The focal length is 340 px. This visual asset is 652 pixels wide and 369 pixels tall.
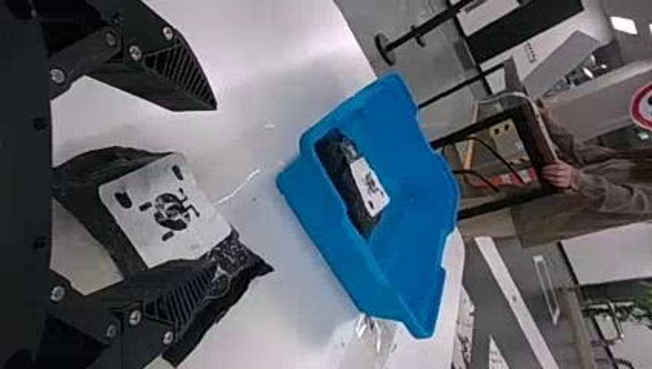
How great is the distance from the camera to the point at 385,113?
0.54m

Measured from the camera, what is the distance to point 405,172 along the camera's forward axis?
57.6cm

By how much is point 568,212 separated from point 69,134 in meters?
1.65

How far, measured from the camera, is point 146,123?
0.25 meters

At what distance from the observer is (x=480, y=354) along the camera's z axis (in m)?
2.54

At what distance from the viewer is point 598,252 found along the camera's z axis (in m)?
8.04

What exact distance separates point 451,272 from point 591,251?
32.178 ft

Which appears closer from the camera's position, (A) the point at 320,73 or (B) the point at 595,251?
(A) the point at 320,73

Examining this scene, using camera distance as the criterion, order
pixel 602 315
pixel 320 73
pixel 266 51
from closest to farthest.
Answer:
pixel 266 51, pixel 320 73, pixel 602 315

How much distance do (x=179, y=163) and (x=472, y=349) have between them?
2830mm

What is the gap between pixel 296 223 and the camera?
34.6 cm

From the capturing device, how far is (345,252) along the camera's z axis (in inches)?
13.04

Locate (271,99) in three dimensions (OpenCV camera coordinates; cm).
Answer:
(-6.8, -9.6, 38.0)

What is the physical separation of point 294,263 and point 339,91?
11.61 inches

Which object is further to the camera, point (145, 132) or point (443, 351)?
point (443, 351)

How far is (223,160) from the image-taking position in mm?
299

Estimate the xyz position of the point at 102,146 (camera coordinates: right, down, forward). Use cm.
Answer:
(-15.4, -2.4, 22.3)

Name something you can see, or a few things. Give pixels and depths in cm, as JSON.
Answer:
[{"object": "labelled black packet", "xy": [359, 185], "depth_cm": 38.7}]
